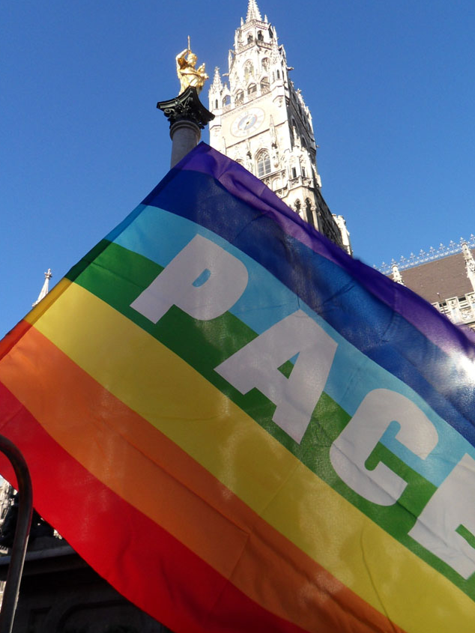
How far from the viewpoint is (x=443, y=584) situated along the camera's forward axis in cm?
393

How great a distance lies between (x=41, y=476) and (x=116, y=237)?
9.26 feet

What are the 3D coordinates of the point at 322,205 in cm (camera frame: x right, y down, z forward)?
(635, -829, 3598)

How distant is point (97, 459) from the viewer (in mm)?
4305

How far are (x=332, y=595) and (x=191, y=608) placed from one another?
1.10 metres

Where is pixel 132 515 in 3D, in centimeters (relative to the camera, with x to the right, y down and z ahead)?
(-86, 163, 407)

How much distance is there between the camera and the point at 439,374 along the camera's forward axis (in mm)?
4961

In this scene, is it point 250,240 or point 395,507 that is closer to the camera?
point 395,507

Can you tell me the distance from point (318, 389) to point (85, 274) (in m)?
2.87

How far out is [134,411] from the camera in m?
4.56

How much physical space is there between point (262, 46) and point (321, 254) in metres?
59.2

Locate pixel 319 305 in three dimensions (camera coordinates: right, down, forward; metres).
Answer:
(0.90, -0.13, 5.33)

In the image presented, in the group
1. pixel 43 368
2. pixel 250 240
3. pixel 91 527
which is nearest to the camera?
pixel 91 527

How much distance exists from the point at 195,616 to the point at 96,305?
3.08m

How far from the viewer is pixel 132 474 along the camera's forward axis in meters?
4.26

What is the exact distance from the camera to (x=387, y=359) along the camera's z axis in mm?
5005

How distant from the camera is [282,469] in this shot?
14.3ft

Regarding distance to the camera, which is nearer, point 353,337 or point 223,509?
point 223,509

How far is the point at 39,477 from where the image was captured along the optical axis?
416 centimetres

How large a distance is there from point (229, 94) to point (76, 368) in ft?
170

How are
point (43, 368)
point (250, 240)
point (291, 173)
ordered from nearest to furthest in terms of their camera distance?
point (43, 368), point (250, 240), point (291, 173)

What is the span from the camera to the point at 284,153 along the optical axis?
38.3 meters

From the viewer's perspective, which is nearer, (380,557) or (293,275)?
(380,557)
